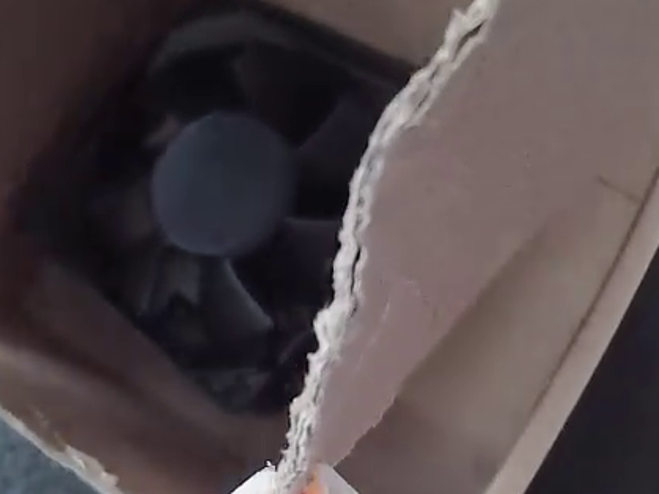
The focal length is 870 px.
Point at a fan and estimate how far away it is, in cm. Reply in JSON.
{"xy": [225, 175], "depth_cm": 23.1}
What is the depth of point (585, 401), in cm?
22.5
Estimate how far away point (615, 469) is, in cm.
22.1
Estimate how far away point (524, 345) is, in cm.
23.3
